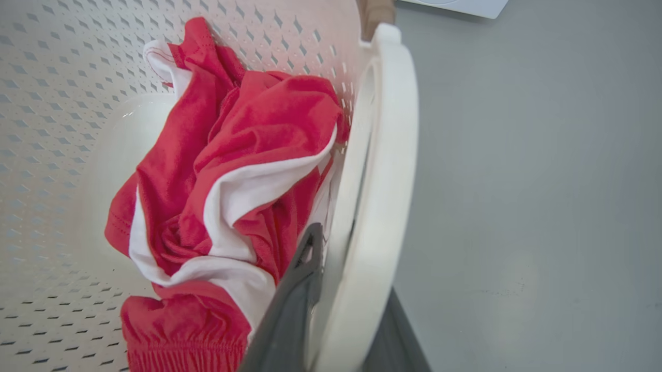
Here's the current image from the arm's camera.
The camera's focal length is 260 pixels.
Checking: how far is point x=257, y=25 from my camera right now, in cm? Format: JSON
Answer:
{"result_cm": 14.7}
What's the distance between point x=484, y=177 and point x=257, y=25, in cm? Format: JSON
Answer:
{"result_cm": 18.1}
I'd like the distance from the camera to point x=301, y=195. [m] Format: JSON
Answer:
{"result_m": 0.143}
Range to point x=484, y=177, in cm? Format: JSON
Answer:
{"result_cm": 18.6}
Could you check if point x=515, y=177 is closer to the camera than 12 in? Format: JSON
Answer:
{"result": true}
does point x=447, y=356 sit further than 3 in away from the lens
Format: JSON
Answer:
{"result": true}
